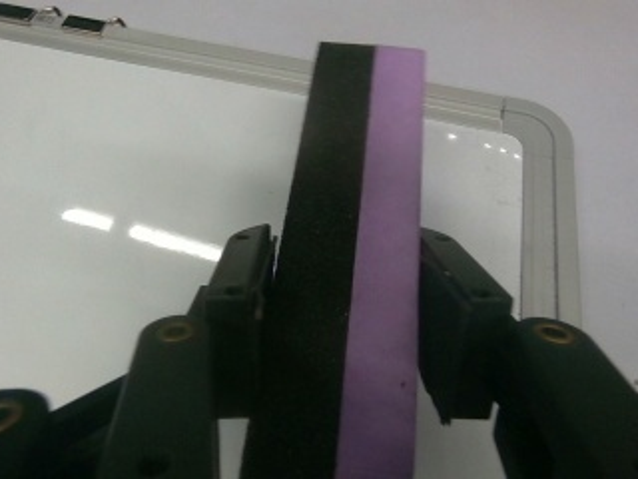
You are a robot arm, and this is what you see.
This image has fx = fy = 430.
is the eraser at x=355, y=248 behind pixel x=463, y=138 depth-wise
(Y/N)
N
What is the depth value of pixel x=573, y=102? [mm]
190 millimetres.
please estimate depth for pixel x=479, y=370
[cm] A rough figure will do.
About 7 centimetres from the camera.
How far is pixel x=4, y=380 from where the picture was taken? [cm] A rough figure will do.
12 centimetres or so.
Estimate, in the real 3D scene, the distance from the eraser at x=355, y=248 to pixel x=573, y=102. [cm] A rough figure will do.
approx 16 centimetres
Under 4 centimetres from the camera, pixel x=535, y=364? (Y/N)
N
